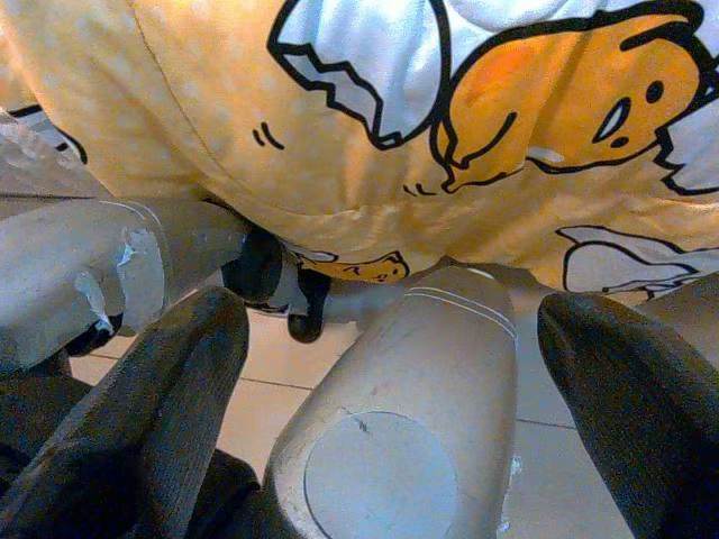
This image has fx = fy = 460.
measured depth of the spot at pixel (419, 176): 32 cm
the spot at pixel (245, 280) → the spot at pixel (419, 176) length: 21 cm
depth of the spot at pixel (245, 280): 44 cm
distance camera to the spot at pixel (329, 262): 50 cm
true distance the spot at pixel (329, 262) to the spot at pixel (216, 111): 24 cm
the spot at pixel (367, 336) depth estimate: 20 cm
the spot at pixel (216, 111) or the spot at pixel (328, 177) in front: the spot at pixel (216, 111)
